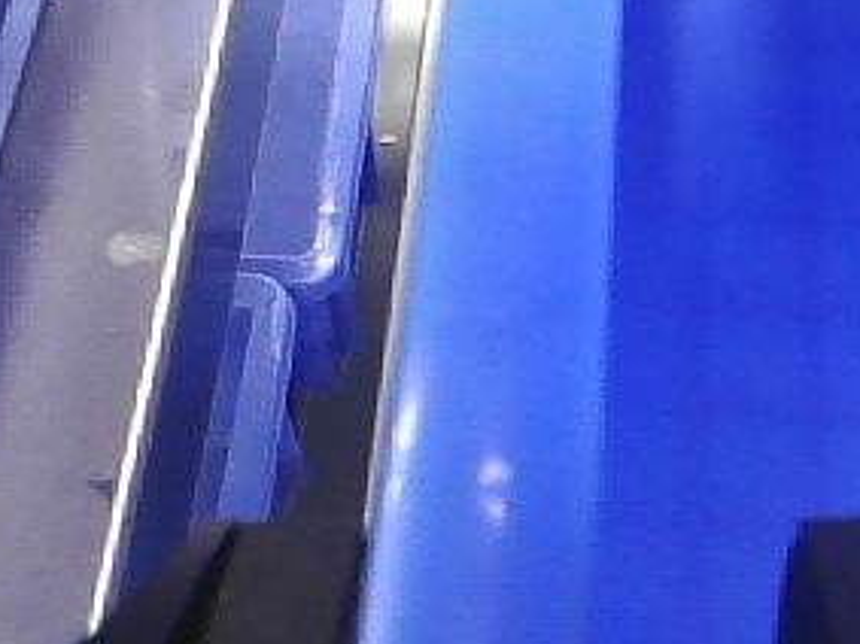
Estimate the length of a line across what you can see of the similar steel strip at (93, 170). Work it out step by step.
True size ≈ 3.9 cm
Endpoints: (5, 145), (191, 199)
Size in pixels = sqrt((191 - 5)^2 + (199 - 145)^2) = 194 px
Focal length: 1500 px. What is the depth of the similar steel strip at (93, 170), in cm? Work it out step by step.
Depth = focal length * true size / size in pixels = 1500 * 3.9 / 194 = 30.2 cm
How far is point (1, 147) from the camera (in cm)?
29.3
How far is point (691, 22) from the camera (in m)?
0.329
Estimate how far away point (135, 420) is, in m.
0.262
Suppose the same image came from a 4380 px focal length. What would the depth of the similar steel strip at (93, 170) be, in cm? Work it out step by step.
Depth = focal length * true size / size in pixels = 4380 * 3.9 / 194 = 88.1 cm
